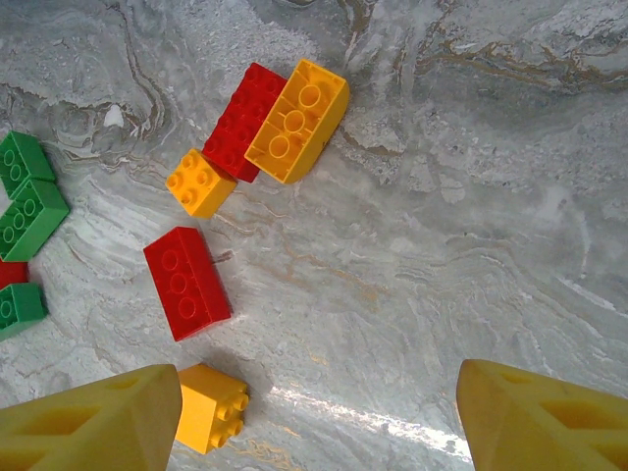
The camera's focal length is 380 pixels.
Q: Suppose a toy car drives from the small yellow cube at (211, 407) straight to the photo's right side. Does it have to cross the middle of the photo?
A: yes
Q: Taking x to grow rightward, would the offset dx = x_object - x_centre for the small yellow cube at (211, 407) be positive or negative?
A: negative
